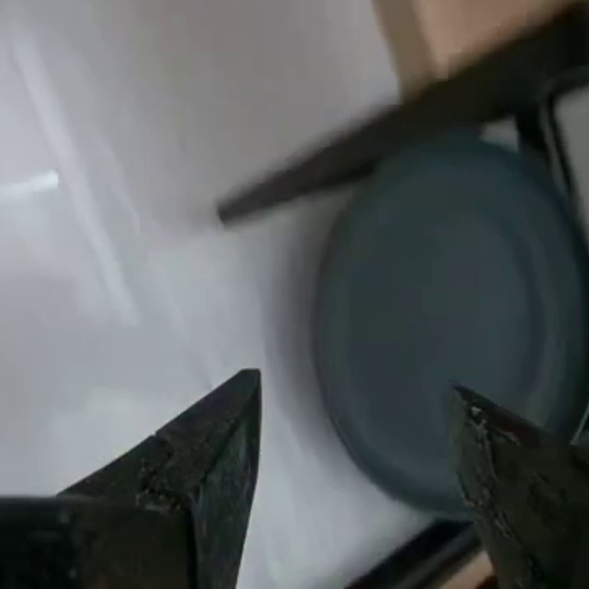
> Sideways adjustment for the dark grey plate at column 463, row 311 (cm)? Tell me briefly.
Just about 8.4 centimeters to the right.
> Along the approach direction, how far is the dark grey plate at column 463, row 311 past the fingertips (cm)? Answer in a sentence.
The dark grey plate at column 463, row 311 is 17.6 centimeters ahead.
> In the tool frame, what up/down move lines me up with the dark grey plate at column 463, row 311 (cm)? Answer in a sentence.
You'd move 5.5 centimeters down.
